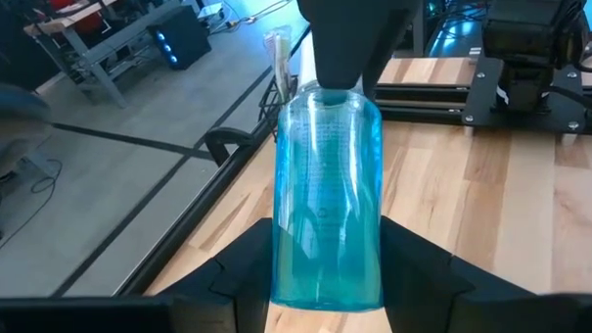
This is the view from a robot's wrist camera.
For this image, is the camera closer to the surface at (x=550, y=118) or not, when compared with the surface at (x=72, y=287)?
yep
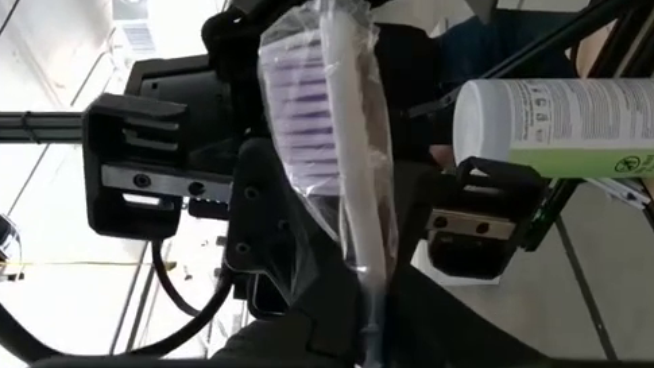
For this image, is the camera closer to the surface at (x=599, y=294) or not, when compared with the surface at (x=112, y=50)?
yep
